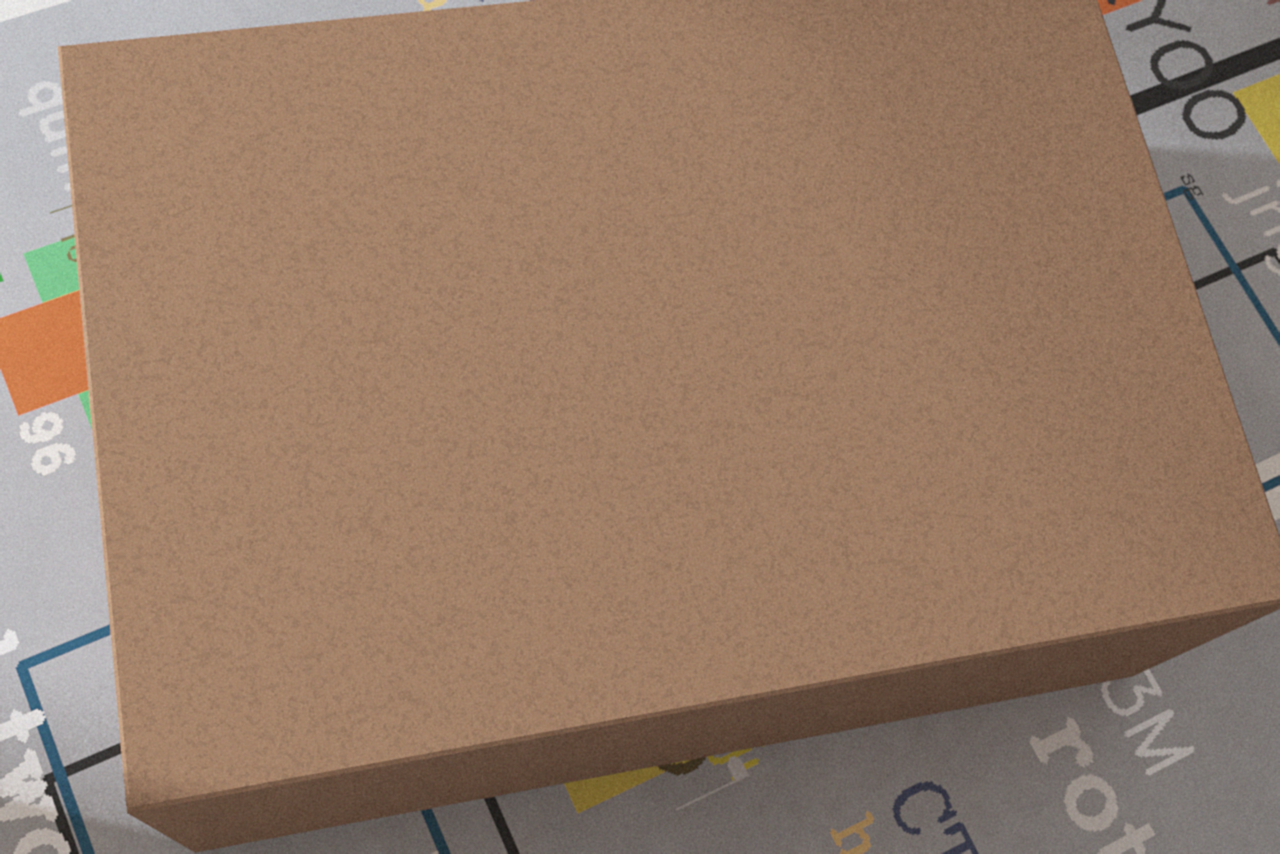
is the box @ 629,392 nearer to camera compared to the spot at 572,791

Yes.

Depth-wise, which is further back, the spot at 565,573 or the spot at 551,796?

spot at 551,796

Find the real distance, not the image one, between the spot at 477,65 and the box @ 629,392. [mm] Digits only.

82

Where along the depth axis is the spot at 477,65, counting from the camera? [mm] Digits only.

338

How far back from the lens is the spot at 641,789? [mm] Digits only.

373

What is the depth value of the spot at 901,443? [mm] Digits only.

319

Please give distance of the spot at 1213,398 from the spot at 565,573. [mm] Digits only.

144

